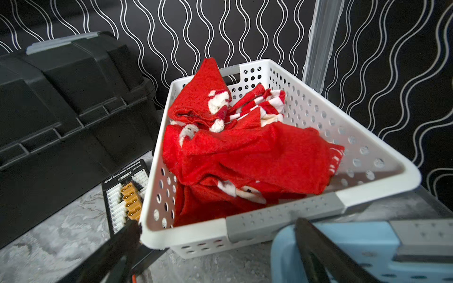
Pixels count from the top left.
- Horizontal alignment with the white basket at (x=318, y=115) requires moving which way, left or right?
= right
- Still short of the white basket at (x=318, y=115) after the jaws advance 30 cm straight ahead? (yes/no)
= no
